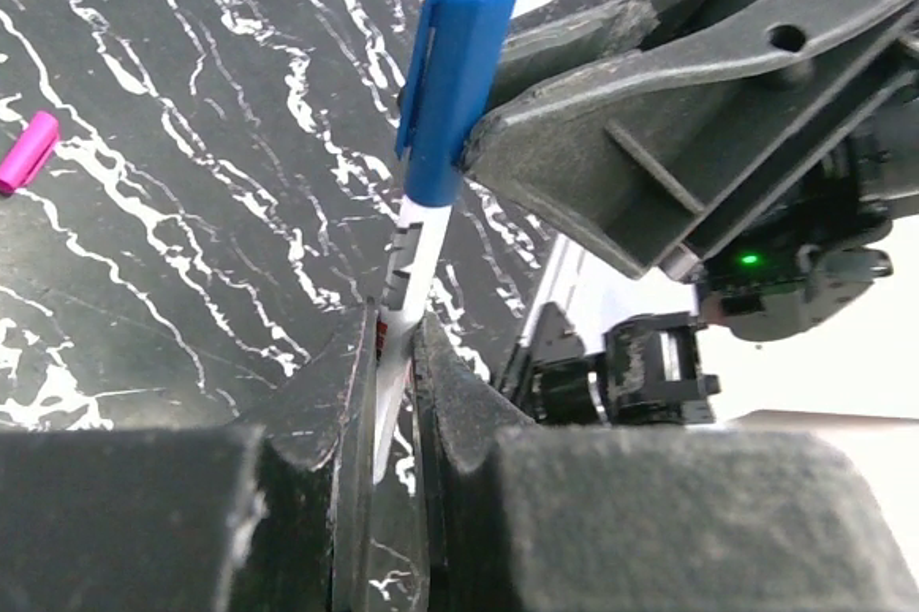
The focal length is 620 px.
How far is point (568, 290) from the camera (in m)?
0.645
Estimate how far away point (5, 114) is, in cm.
28.8
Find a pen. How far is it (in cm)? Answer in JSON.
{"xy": [464, 19], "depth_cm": 10.0}
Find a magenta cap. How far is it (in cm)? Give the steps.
Location: (18, 170)
Edges: (1, 191), (54, 118)
Size in pixels = sqrt((54 - 1)^2 + (191 - 118)^2) = 90 px
True size: about 4.3 cm
Distance = focal length * true size / size in pixels = 620 * 4.3 / 90 = 29.6 cm
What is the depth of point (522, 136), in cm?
11.3
